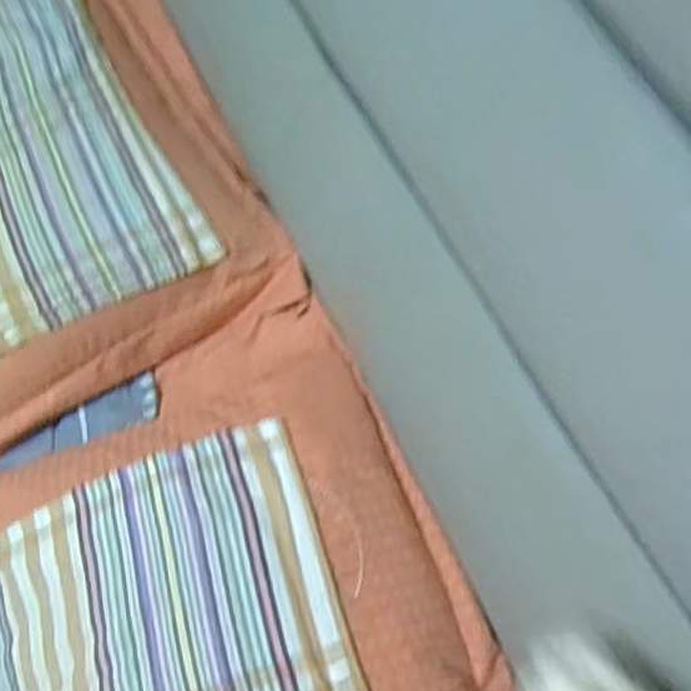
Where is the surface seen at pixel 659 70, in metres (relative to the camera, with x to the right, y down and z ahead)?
(0.139, -0.123, 0.341)

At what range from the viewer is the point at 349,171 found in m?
0.607

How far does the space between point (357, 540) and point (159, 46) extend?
670mm

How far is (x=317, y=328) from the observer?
2.390 feet

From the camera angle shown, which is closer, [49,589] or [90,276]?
[49,589]

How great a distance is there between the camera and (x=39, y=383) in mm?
693

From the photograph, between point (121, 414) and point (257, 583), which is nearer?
point (257, 583)

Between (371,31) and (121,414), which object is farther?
(121,414)

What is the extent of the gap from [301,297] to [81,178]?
26.1cm

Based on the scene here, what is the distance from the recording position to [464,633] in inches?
24.07

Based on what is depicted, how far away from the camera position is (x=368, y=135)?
56.5 centimetres

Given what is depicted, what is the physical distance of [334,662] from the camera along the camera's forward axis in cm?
54.2

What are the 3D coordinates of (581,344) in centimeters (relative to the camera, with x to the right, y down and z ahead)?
(14.6, -0.1, 47.3)

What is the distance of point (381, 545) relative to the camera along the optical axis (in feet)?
1.958

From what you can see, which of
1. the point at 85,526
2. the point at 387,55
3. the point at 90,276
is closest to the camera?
the point at 387,55

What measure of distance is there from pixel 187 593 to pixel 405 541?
0.181m

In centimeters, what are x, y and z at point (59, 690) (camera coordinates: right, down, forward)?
(-22.7, 27.4, 56.3)

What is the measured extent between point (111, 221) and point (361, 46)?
0.311m

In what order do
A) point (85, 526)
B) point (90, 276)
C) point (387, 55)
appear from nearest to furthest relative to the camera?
point (387, 55) → point (85, 526) → point (90, 276)

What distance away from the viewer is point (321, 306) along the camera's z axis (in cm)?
73.0

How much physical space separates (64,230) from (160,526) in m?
0.322

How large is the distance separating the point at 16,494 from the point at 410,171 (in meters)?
0.459

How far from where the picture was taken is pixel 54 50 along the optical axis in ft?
2.686
